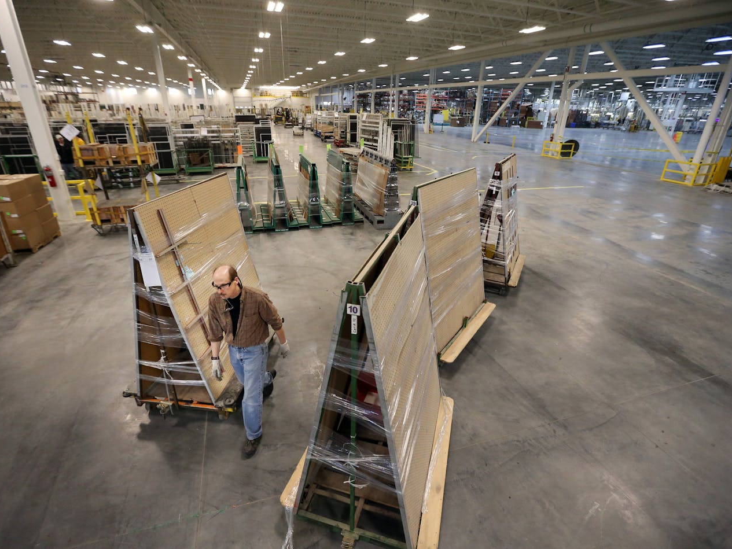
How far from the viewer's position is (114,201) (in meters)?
8.59

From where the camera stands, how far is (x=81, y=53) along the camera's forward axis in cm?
2407

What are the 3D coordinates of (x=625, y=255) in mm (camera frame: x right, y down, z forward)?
(5419, -386, 7642)

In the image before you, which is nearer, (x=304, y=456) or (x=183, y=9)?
(x=304, y=456)

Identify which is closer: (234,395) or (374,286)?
(374,286)

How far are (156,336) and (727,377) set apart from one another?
247 inches

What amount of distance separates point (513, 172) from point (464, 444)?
514 centimetres

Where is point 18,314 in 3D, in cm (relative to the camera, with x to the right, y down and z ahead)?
(-508, 59, 518)

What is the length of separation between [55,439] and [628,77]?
2124 cm

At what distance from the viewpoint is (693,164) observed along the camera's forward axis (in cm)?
1412

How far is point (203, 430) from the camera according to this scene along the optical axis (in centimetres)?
345

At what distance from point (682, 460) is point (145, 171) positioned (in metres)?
16.3

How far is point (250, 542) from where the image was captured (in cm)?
253

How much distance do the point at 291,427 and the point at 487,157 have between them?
19611 mm

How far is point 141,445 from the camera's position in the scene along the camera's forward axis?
3.27 metres

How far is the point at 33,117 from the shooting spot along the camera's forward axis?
27.5ft

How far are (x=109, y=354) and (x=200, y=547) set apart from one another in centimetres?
296

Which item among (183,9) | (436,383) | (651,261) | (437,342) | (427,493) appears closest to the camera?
(427,493)

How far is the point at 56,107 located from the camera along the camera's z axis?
871 inches

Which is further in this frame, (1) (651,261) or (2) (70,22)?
(2) (70,22)

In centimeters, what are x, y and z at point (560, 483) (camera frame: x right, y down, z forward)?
(161, 174, 302)

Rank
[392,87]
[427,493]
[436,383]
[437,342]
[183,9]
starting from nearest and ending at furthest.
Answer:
[427,493] → [436,383] → [437,342] → [183,9] → [392,87]

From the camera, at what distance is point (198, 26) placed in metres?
17.1
